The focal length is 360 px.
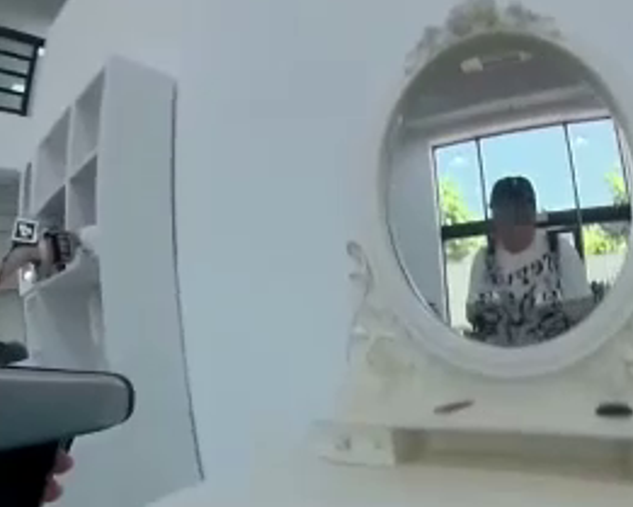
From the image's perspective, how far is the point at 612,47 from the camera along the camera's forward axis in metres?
0.511

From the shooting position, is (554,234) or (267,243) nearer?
(554,234)

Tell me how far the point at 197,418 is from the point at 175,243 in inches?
22.52

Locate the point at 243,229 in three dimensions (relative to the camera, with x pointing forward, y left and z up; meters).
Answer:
(0.995, 0.193, 0.066)

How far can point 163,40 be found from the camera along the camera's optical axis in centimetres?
141.5

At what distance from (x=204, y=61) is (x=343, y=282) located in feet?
3.063

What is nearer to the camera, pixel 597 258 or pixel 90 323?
pixel 597 258

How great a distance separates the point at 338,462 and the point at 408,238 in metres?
0.449

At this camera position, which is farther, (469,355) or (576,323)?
(469,355)

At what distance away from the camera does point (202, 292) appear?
1.096 metres

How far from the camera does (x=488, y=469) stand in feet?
1.562

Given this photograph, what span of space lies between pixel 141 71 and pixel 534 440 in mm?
1515

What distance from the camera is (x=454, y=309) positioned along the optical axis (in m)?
0.644

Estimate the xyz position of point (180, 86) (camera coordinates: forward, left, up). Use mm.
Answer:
(1279, 480, 597)

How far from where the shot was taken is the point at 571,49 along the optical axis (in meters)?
0.544

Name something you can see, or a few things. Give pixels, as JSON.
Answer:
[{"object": "oval mirror", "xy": [515, 207]}]

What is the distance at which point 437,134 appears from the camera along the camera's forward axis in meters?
0.708

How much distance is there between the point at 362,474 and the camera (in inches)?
21.17
